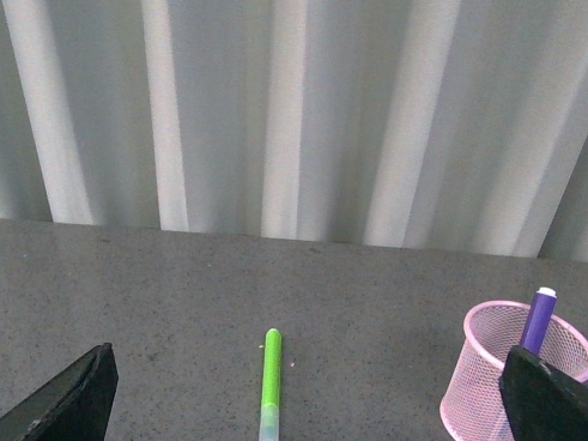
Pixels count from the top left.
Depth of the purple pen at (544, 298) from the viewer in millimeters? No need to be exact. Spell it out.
three hundred sixty-eight millimetres
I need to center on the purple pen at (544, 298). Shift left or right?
right
